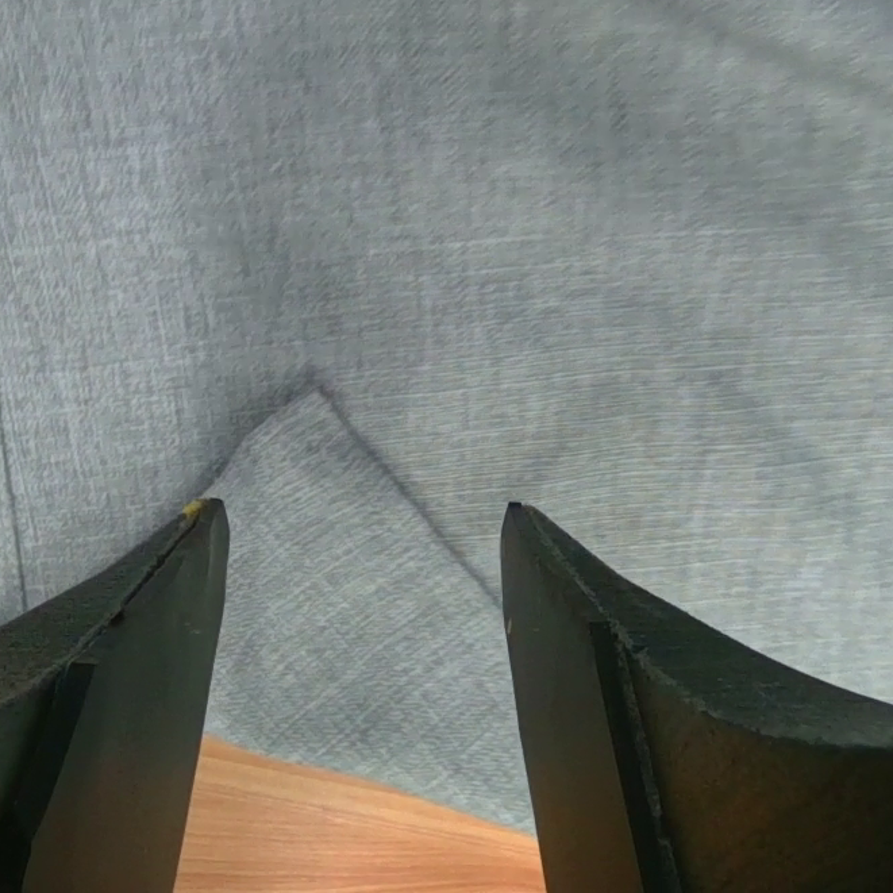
**Question:** How far forward along the gripper's pointing direction does the napkin seen at (630, 226) sit relative to the gripper's fingertips?
[A] 13.5 centimeters [B] 6.9 centimeters [C] 26.3 centimeters [D] 3.5 centimeters
**Answer:** [B] 6.9 centimeters

**Question:** Estimate how far the napkin seen at (630, 226) sits to the left or right of the gripper tips.
[A] left 5.6 centimeters [B] right 5.6 centimeters
**Answer:** [B] right 5.6 centimeters

